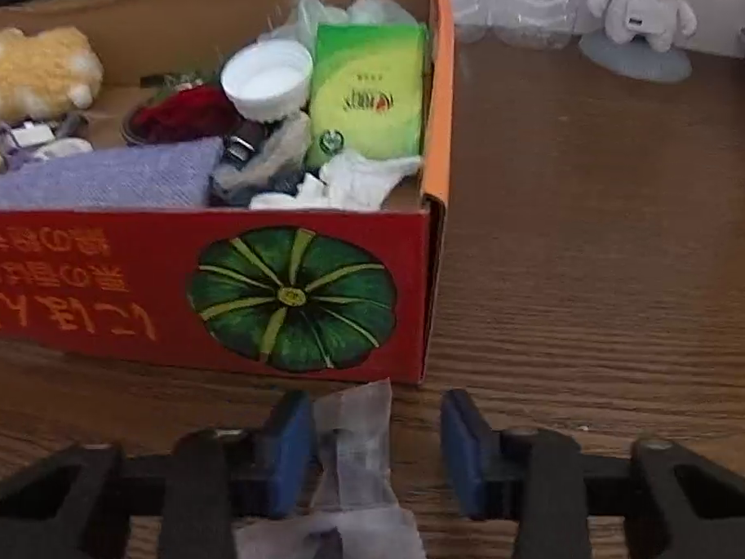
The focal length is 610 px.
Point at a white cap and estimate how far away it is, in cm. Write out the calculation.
Pixel: (268, 77)
Endpoints: (227, 96), (312, 67)
Apparent size = √((312 - 227)² + (96 - 67)²) = 90 px
Real size ≈ 3.9 cm
Distance from the camera = focal length × real size / apparent size = 610 × 3.9 / 90 = 26.4 cm
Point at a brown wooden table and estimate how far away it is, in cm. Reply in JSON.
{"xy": [660, 243], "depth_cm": 23.6}
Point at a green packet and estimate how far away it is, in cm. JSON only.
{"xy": [371, 87], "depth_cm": 24.9}
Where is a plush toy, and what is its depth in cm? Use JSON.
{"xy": [6, 80], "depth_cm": 29.9}
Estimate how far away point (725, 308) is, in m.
0.207
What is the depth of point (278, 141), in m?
0.225
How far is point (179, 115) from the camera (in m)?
0.262
